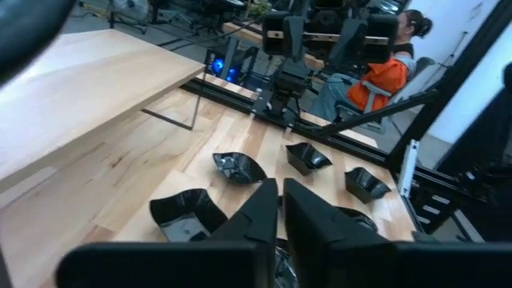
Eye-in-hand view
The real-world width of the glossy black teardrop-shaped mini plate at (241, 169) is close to 0.08 meters.
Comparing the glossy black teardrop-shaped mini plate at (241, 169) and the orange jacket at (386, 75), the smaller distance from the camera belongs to the glossy black teardrop-shaped mini plate.
